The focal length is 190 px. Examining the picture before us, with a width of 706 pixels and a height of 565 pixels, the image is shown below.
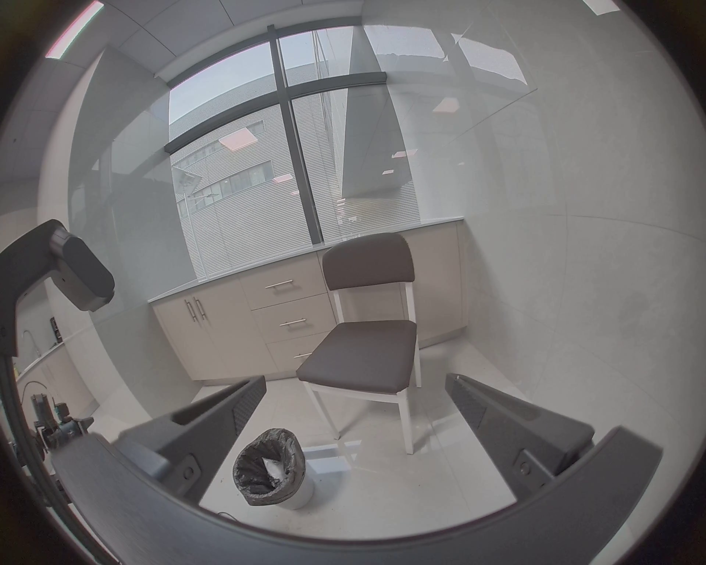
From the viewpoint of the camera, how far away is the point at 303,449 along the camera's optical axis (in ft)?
2.22

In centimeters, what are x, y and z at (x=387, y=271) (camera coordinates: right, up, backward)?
(13.6, 4.5, -74.3)

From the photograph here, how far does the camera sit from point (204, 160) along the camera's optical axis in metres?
1.11

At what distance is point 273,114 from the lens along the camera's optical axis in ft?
3.46

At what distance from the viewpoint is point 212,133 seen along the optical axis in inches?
41.34

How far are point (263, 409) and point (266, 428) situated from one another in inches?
6.16

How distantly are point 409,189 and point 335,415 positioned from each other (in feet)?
5.18

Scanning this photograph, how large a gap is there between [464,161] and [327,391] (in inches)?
44.87

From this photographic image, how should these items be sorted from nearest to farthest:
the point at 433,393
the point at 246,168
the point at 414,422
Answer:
the point at 414,422 < the point at 433,393 < the point at 246,168

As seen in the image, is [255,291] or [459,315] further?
[459,315]

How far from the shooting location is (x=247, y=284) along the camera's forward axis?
3.053ft

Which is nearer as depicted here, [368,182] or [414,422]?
[414,422]

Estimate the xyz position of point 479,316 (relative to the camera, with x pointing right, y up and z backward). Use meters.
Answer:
(0.720, -0.190, -0.946)

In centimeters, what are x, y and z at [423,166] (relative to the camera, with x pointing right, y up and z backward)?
(47.3, 77.5, -110.9)

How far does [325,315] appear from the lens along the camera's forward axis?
1.01 metres

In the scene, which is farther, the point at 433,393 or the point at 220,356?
the point at 220,356

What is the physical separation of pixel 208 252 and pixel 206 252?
0.059 feet

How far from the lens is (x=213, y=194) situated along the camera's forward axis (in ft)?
3.96

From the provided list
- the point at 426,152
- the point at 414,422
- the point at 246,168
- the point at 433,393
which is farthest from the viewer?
the point at 246,168

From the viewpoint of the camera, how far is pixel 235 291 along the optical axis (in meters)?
0.94

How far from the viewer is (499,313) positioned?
0.78m

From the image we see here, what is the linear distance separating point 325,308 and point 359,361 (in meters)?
0.47

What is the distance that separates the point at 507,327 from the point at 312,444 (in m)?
1.06
